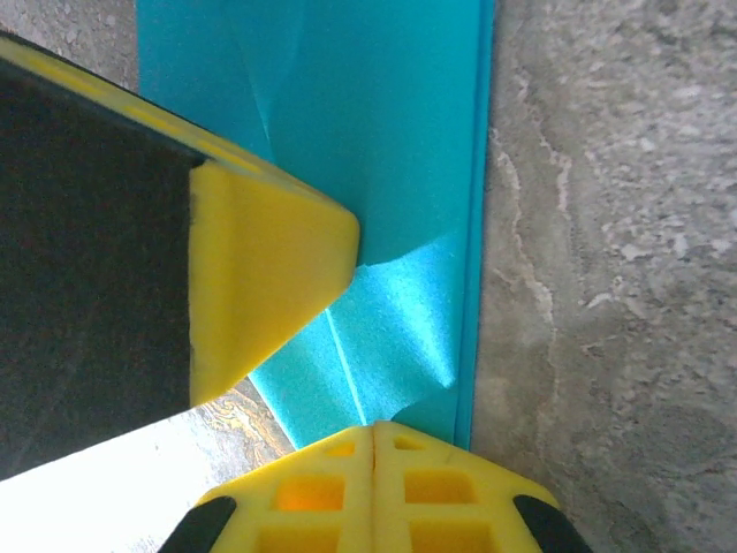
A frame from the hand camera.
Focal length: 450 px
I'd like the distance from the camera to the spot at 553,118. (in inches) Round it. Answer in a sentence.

Measured from the camera, the spot at 553,118 is 3 in away.

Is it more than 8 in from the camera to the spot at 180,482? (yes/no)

No

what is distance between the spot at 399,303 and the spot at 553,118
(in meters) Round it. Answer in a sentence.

The 3D distance between the spot at 399,303 and the spot at 553,118 comes to 0.04 m.

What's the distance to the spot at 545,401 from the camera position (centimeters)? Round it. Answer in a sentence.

In this image, the depth of the spot at 545,401 is roughly 8 cm.

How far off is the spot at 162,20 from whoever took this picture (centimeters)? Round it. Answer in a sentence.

The spot at 162,20 is at a depth of 11 cm.

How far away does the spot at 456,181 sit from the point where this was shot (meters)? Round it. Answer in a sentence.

The z-distance from the camera to the spot at 456,181 is 0.08 m.

